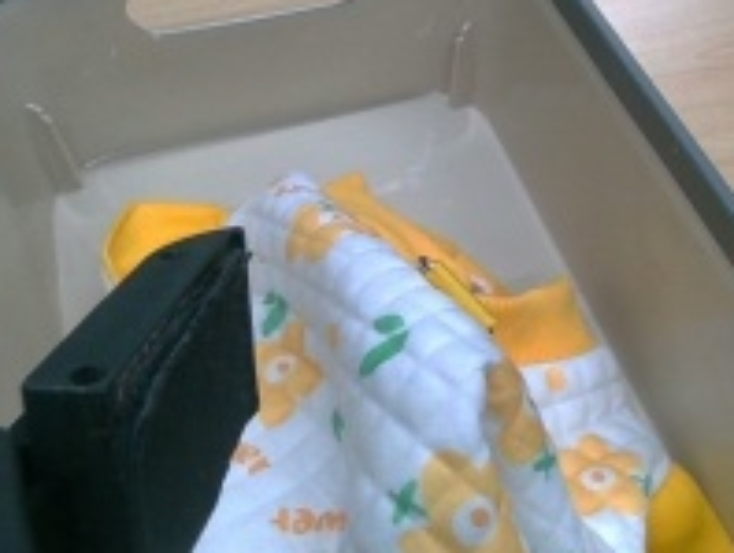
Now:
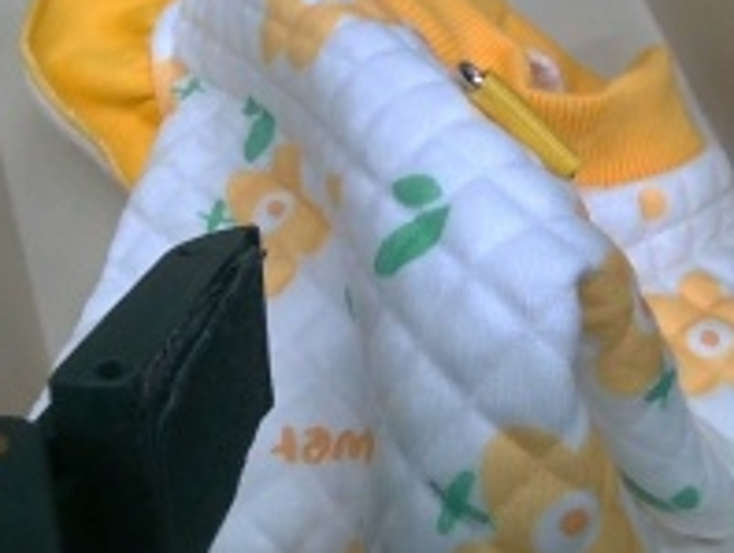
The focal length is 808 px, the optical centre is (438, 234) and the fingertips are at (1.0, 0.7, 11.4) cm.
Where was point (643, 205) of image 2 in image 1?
[549, 380]
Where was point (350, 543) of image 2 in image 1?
out of view
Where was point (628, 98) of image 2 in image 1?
[538, 304]
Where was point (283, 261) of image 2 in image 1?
[284, 403]
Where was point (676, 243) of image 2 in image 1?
[575, 412]
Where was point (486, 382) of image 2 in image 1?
[427, 426]
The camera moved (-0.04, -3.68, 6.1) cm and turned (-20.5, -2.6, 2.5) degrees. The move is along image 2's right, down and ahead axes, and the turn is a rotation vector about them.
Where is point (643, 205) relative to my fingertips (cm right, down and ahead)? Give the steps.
In image 1: (549, 380)
Lens distortion: small
Corrected for the turn = (549, 380) rotated by (20.5, 2.6, -2.5) degrees = (587, 82)
Shift in y = 82 - 205 = -123 px
Pixels from centre = 82 - 234 = -152 px
Depth = (focal length * move down - pixels from centre * move ahead) / shift = (808 * (-3.68) - (-152) * 6.1) / (-123) = (-2973.44 - (-927.2)) / (-123) = -2046.24 / (-123) = 16.6 cm
Right of the camera = (x - centre x) * depth / focal length = (643 - 438) * 16.6 / 808 = 4.2 cm
Down from the camera = (y - centre y) * depth / focal length = (205 - 234) * 16.6 / 808 = -0.6 cm
From the fingertips = (right, down, depth) - fingertips = (4.2, -0.6, 16.6) - (1.0, 0.7, 11.4) = (3.2, -1.3, 5.2) cm
Would the fingertips close on that exact spot? no
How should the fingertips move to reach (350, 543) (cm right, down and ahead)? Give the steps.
In image 1: out of view, so can't triangulate
Depth by eye ≈ 12.7 cm
Right of the camera = (x - centre x) * depth / focal length = (350 - 438) * 12.7 / 808 = -1.4 cm
Down from the camera = (y - centre y) * depth / focal length = (543 - 234) * 12.7 / 808 = 4.9 cm
From the fingertips = (right, down, depth) - fingertips = (-1.4, 4.9, 12.7) - (1.0, 0.7, 11.4) = (-2.4, 4.2, 1.3) cm
Would the fingertips close on that exact spot? no
